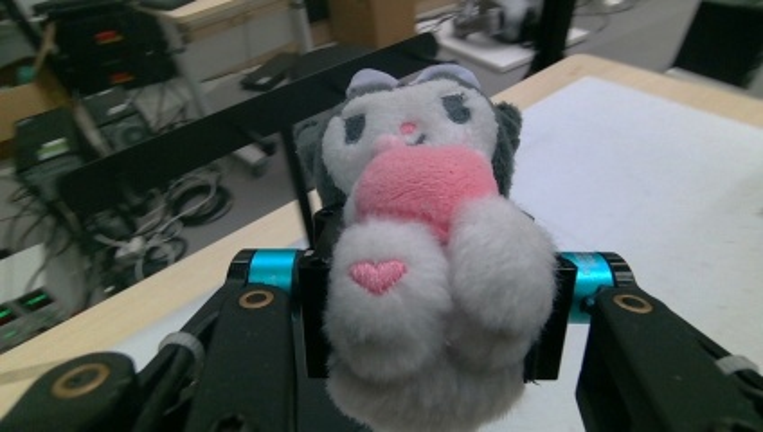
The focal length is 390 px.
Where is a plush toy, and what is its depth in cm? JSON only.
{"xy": [443, 288], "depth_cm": 6.1}
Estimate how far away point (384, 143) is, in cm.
8.6
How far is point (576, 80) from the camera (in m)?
0.652
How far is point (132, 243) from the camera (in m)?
1.343
